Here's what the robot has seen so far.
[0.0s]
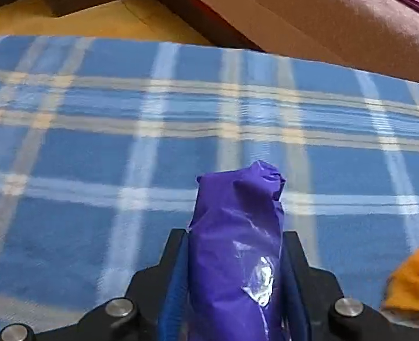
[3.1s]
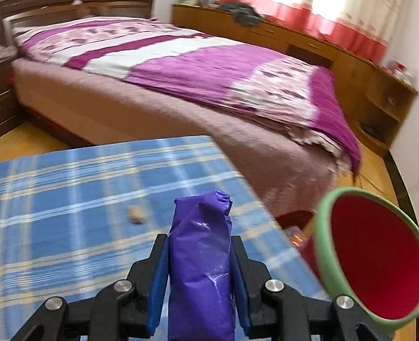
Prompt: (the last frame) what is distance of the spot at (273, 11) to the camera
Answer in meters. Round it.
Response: Approximately 2.63 metres.

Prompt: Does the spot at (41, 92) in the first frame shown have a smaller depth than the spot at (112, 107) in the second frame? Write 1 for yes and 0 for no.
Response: 1

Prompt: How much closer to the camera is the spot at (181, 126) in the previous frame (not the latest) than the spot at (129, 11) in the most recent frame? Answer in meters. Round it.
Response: 1.85 metres.

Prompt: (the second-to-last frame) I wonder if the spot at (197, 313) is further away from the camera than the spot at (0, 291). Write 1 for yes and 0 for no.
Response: 0

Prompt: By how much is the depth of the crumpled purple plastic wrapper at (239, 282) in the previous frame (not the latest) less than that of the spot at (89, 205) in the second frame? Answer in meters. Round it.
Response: 0.16 metres.

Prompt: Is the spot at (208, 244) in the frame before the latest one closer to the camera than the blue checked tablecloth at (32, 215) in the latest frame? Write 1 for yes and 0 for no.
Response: 1

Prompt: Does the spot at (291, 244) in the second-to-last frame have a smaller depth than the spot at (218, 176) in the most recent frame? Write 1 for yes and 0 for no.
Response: 1

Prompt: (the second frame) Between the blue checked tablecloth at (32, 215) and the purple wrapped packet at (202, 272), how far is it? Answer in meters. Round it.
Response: Approximately 0.25 metres.

